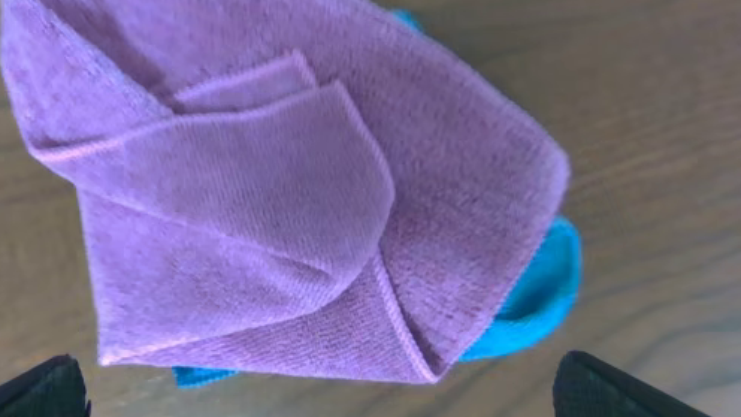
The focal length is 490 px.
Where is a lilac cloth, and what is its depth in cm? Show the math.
Pixel: (320, 183)
Opposite edges: (28, 149), (567, 181)
Apparent size = √((567 − 28)² + (181 − 149)²) = 540 px
Actual size ≈ 21.4 cm
Distance from the camera = focal length × actual size ÷ apparent size = 490 × 21.4 ÷ 540 = 19.4 cm
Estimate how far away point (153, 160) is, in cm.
19.0
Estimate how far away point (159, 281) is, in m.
0.192
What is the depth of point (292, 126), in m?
0.196
